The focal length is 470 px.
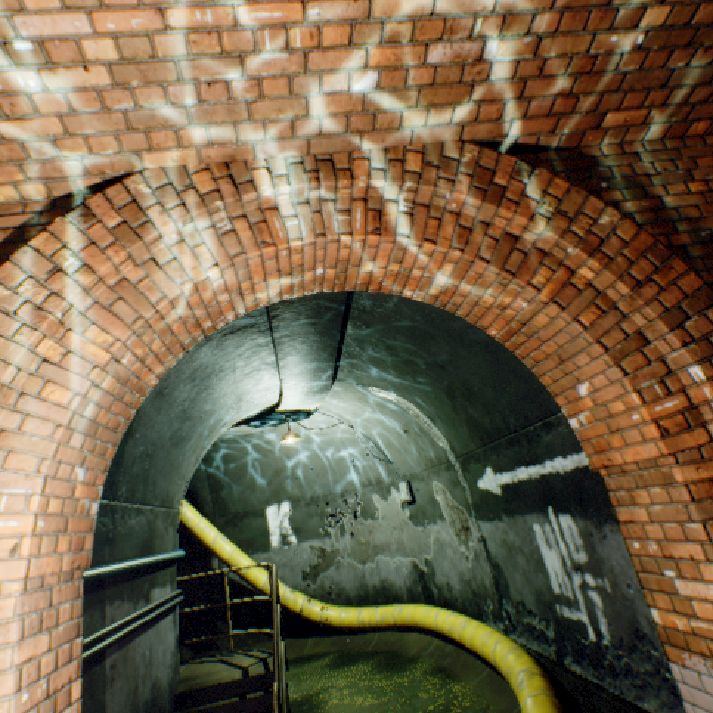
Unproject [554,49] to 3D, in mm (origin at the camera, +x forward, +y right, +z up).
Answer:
(2527, 1068, 1666)

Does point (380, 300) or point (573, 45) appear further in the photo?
point (380, 300)

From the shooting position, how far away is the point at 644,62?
107 inches

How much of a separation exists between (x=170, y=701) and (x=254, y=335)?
4697 mm

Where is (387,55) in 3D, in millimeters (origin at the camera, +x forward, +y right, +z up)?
(2361, 157, 1542)

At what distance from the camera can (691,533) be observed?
2.50 metres

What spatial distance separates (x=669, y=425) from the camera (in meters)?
2.58

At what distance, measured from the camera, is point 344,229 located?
2790 mm

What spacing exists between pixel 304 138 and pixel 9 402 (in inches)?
81.2

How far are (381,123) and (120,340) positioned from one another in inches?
74.2

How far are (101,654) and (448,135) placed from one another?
16.7ft

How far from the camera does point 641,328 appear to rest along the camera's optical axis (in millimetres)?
2734

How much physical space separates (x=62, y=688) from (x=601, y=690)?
476cm

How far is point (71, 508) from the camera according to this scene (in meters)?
2.48

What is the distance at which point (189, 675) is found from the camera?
689 cm

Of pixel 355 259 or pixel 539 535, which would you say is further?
pixel 539 535

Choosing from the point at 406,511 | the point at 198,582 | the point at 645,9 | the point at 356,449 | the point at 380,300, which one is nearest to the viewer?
the point at 645,9

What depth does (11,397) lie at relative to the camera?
225cm

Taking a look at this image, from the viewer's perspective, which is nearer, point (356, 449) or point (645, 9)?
point (645, 9)

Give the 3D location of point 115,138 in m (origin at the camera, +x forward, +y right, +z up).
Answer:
(2.42, -1.27, 1.16)

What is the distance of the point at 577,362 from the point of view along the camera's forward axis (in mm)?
2911

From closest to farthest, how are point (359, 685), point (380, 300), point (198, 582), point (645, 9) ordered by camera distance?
point (645, 9)
point (380, 300)
point (359, 685)
point (198, 582)

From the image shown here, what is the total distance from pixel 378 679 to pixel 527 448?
542 cm
